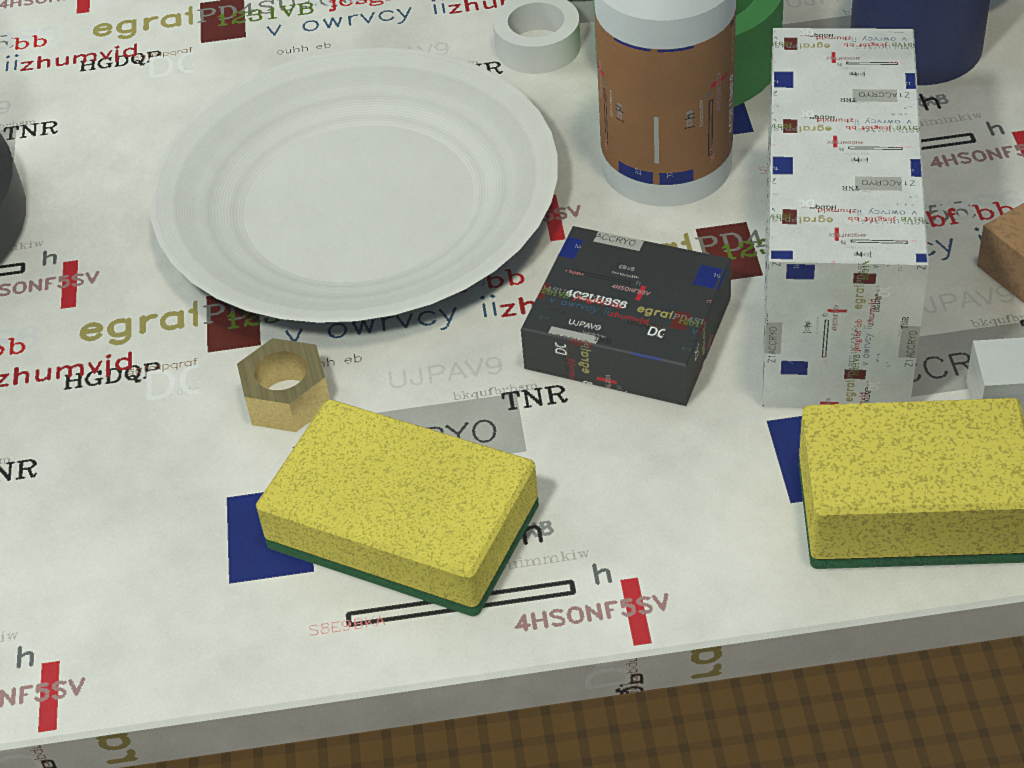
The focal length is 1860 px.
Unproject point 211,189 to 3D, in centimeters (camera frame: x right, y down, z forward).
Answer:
(-15.8, -10.2, 98.1)

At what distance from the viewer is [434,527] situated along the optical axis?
79.3 cm

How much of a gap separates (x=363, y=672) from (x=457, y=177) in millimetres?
307

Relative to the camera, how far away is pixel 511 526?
31.75 inches

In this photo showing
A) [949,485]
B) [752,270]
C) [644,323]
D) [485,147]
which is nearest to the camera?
[949,485]

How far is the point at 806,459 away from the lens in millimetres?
803

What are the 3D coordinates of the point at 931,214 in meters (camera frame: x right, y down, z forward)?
(0.213, -0.086, 0.946)

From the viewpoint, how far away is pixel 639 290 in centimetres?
88.3

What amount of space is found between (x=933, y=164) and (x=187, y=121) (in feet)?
1.300

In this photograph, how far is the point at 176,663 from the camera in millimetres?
793

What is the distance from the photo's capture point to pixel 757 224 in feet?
3.115

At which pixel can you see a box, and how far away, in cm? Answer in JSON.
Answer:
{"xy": [843, 218], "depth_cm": 81.0}

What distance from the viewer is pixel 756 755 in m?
1.673

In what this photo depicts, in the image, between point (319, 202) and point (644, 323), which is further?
point (319, 202)

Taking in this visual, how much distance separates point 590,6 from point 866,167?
0.934 feet

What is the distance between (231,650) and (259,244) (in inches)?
9.75

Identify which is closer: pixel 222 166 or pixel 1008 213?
pixel 1008 213

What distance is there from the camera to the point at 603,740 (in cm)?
169.5
